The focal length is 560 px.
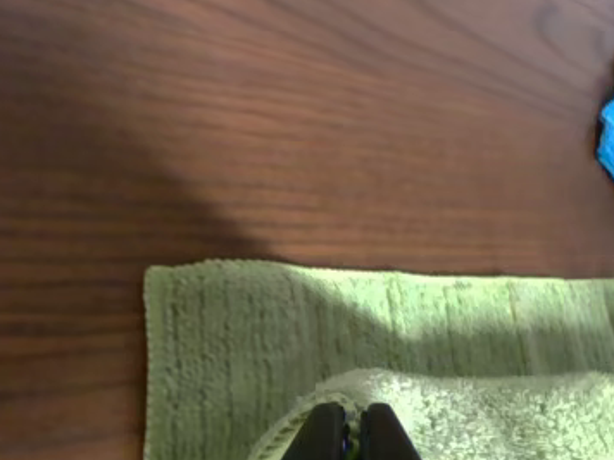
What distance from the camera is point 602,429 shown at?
19.6cm

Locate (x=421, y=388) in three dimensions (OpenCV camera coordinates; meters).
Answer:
(0.037, 0.052, 0.180)

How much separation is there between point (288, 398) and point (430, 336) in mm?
70

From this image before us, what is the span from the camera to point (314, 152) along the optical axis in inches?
8.35

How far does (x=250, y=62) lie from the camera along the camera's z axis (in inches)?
8.09

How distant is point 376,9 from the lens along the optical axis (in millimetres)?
260

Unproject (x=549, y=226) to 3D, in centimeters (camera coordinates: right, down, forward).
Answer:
(13.5, -0.2, 30.2)

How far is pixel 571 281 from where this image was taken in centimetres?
29.7

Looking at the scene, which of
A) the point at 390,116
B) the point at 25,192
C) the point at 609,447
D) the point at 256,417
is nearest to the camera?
the point at 25,192

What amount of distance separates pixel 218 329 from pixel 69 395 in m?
0.04

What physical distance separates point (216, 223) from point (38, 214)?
0.166 ft

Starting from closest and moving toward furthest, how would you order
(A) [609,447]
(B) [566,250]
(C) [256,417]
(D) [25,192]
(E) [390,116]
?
(D) [25,192] → (C) [256,417] → (A) [609,447] → (E) [390,116] → (B) [566,250]

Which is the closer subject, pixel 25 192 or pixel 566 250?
pixel 25 192

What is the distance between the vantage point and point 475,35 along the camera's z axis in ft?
1.01

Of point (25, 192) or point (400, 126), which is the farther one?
point (400, 126)

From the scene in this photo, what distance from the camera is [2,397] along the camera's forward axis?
0.13 meters

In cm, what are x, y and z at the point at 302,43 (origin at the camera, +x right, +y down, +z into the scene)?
(-0.1, -7.4, 22.4)

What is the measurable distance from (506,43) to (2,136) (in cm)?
28.2

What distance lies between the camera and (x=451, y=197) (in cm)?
25.6

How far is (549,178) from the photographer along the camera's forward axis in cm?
31.6

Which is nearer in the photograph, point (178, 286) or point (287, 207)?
point (178, 286)

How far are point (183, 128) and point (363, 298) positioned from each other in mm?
86

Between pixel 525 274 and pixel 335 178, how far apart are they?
0.405 feet
